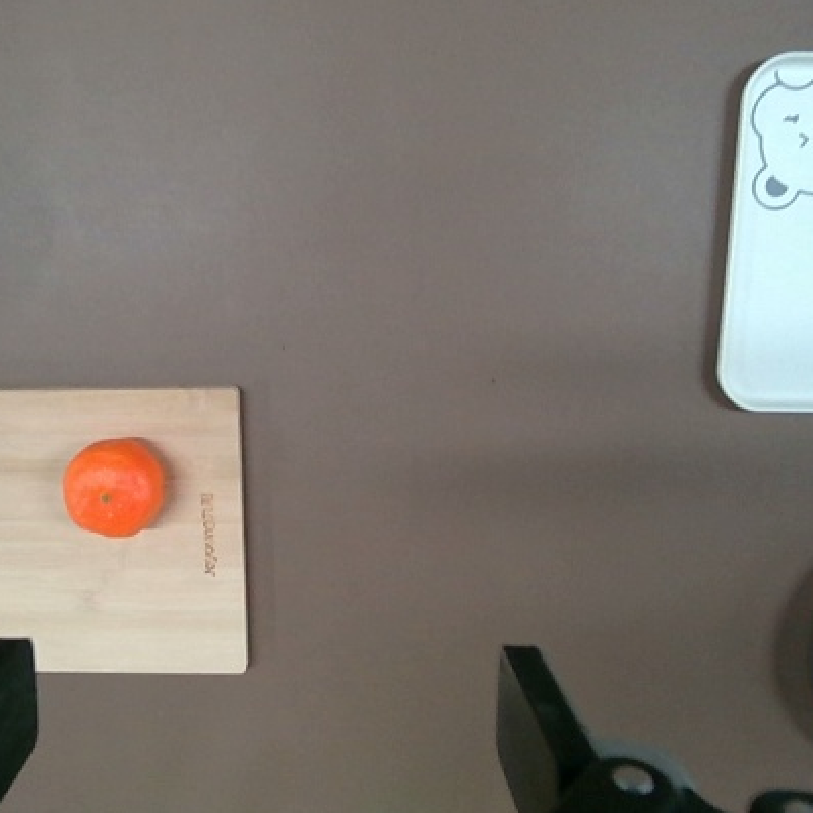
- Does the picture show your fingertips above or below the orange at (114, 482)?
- below
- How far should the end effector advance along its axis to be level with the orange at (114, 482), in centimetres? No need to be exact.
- 41 centimetres
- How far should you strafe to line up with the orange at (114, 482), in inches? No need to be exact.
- left: 5 inches
